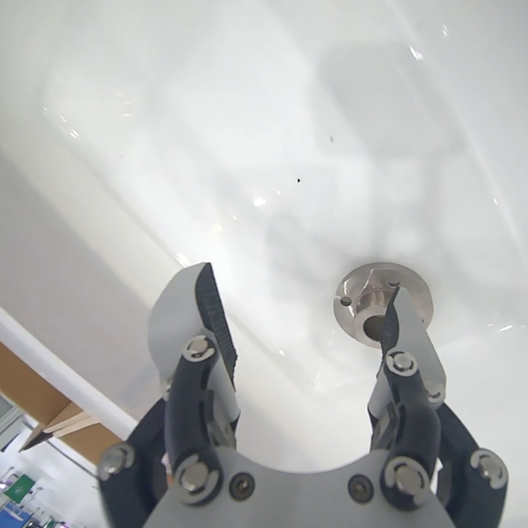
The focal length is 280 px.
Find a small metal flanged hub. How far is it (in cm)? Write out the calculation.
Location: (357, 304)
Edge pixels: (337, 321), (425, 282)
Apparent size = sqrt((425 - 337)**2 + (321 - 282)**2) = 96 px
Actual size ~ 5.3 cm
Depth = focal length * actual size / apparent size = 280 * 5.3 / 96 = 15.5 cm
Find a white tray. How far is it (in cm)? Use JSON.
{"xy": [345, 126], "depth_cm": 12.4}
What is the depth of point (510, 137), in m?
0.109
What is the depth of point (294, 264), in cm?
16.9
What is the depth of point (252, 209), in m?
0.158
